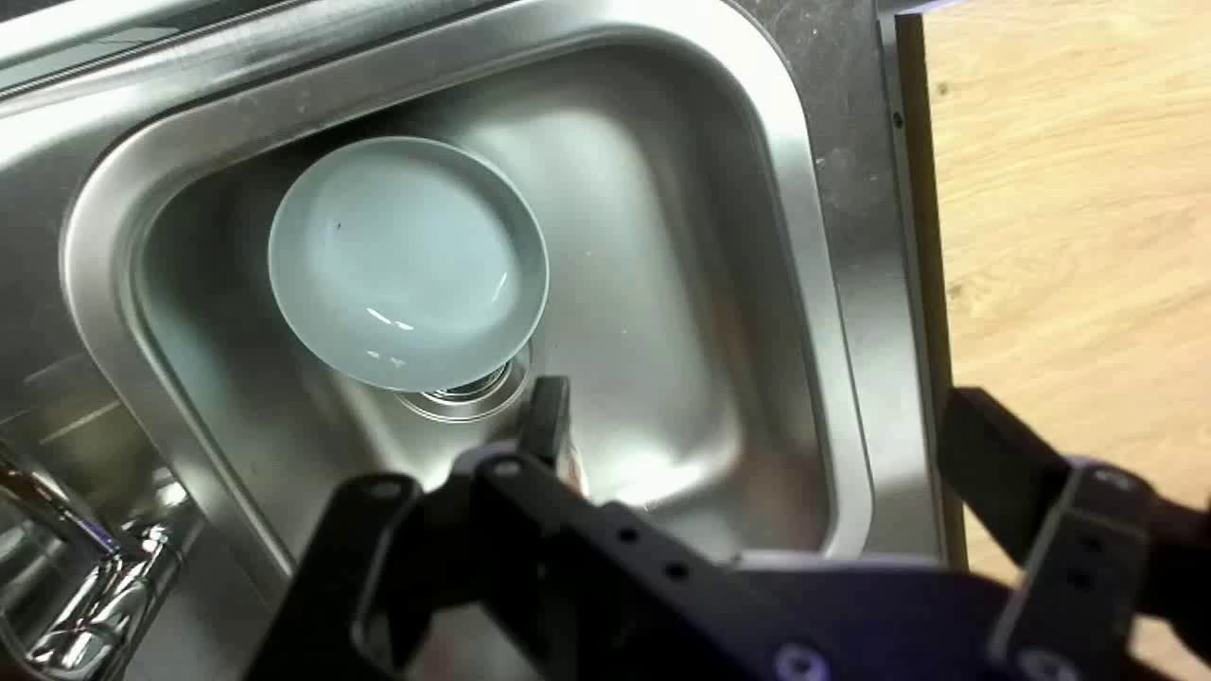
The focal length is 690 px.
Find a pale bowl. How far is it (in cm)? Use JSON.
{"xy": [407, 265], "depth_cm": 52.6}
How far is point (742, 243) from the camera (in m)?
0.51
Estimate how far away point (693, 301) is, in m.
0.57
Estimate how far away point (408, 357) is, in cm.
52.4
